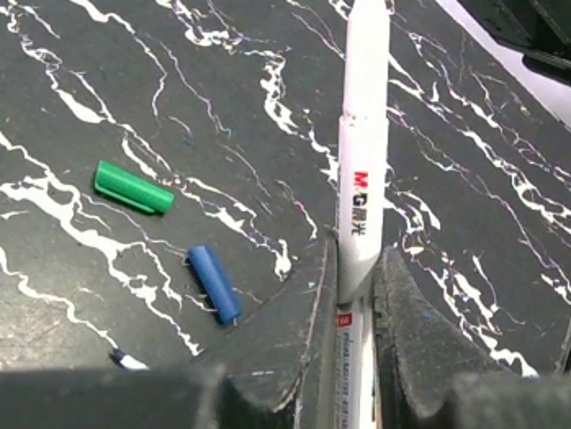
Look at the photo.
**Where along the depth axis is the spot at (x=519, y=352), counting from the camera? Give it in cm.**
About 42.8 centimetres.

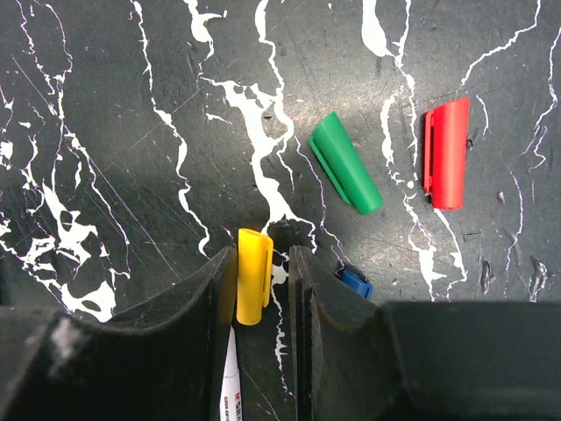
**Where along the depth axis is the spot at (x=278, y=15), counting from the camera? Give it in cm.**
About 13.6 centimetres.

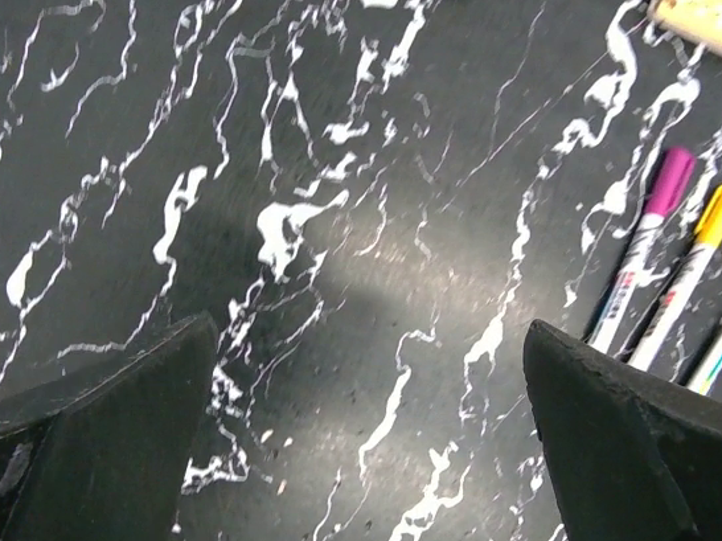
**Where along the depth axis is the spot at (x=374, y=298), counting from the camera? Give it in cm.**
About 27.6 centimetres.

